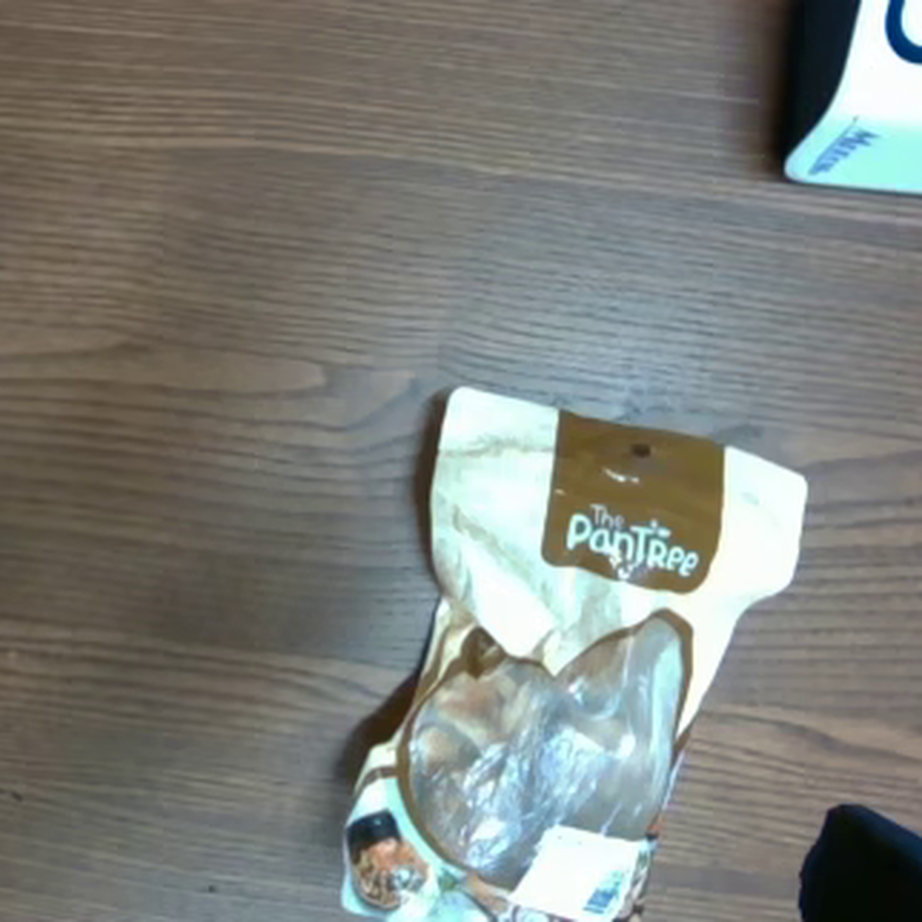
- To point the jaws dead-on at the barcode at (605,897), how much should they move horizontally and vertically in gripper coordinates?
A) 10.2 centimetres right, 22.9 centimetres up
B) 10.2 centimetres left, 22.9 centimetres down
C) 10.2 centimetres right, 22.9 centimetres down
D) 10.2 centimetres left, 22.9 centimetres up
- C
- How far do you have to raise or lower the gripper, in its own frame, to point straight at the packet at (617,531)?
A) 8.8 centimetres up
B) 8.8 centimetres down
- B
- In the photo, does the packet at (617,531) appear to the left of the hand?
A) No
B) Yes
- A
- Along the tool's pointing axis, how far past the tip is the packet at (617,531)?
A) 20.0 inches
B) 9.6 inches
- B
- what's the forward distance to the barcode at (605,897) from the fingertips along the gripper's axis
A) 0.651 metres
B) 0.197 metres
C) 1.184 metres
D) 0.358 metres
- B
